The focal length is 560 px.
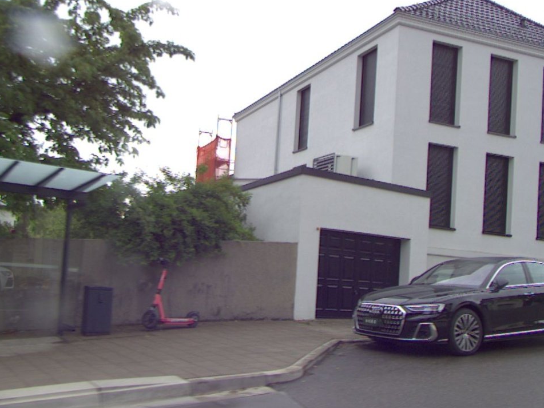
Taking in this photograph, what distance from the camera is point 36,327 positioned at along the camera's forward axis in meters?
9.11

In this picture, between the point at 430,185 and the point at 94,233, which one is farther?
the point at 430,185

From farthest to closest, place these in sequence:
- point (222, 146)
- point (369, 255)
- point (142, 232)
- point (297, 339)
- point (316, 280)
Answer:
point (222, 146) → point (369, 255) → point (316, 280) → point (142, 232) → point (297, 339)

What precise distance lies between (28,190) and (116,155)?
3.06m

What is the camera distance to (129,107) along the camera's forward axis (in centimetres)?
1288

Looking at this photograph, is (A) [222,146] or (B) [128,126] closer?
(B) [128,126]

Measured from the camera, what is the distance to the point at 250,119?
25.9 m

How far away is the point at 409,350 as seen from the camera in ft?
29.0

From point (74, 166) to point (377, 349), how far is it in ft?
20.5

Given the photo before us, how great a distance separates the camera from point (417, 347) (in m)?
9.14

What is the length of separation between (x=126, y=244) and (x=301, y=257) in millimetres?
4280

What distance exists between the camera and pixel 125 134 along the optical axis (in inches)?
478

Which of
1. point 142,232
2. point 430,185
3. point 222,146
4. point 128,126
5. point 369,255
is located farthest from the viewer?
point 222,146

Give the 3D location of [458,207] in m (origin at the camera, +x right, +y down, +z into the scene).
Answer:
(5.38, 0.13, 17.17)

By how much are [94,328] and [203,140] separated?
20320mm

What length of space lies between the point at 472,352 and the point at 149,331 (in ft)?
16.8

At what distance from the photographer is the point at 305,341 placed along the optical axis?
874cm

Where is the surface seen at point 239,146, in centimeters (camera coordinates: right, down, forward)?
(-159, -260, 2681)

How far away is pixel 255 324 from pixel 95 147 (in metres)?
5.06

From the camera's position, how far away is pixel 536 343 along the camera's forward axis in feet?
32.1

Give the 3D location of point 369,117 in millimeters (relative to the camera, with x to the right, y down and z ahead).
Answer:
(2803, -2410, 17105)

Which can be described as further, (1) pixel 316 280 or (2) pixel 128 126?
(1) pixel 316 280

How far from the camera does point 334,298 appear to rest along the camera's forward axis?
1369cm
